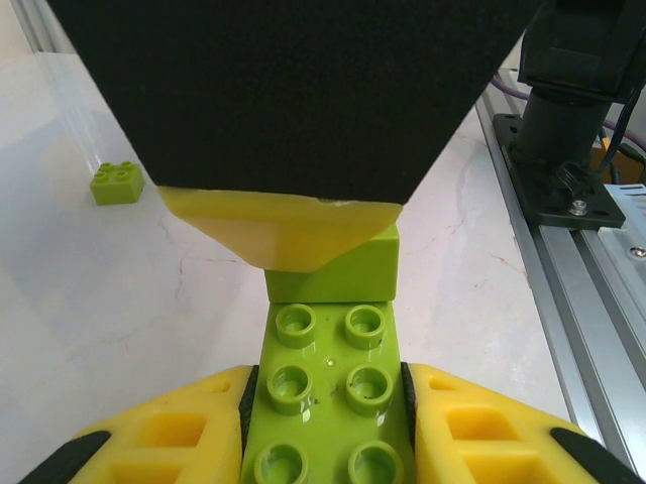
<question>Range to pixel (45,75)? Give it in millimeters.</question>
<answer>593 millimeters</answer>
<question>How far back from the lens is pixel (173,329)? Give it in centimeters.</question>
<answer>22 centimeters</answer>
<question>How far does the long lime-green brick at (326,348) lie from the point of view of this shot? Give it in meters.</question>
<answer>0.09 meters</answer>
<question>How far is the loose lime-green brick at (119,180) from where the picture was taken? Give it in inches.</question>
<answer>12 inches</answer>
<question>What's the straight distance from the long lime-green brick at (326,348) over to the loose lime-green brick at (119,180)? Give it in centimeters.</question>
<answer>29 centimeters</answer>
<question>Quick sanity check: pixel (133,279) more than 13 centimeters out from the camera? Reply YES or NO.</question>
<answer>YES</answer>
